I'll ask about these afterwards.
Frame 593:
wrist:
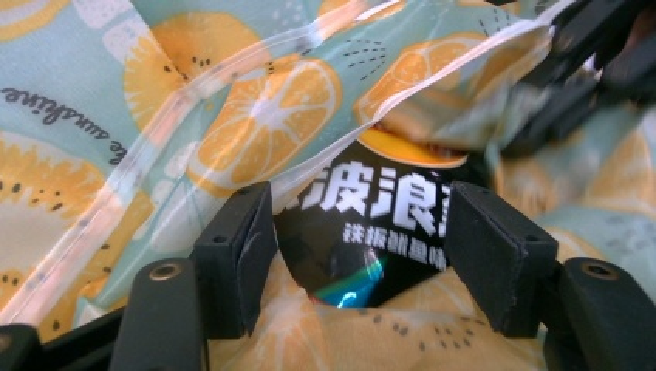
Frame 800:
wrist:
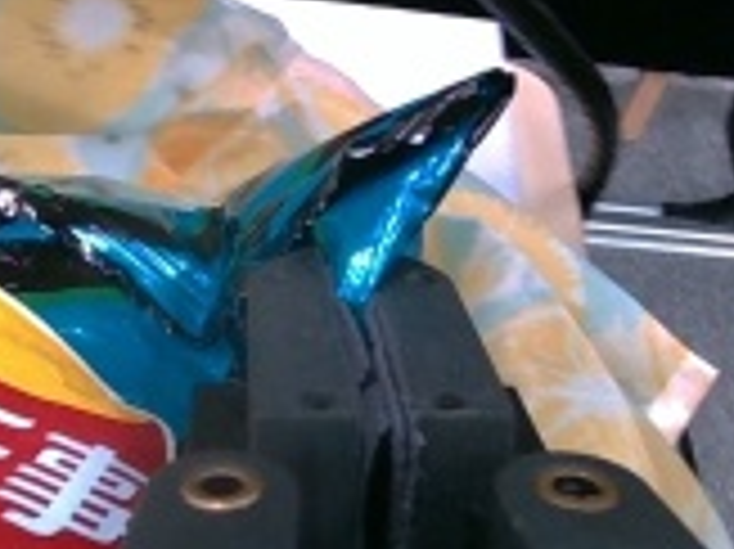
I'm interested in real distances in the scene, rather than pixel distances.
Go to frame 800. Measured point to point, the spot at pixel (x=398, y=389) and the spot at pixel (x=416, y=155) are 40 millimeters apart.
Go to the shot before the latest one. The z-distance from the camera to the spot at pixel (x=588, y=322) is 52 millimeters.
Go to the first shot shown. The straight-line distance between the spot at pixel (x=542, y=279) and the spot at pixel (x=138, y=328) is 75 millimeters.
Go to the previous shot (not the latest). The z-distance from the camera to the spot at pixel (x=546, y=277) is 68 millimeters.
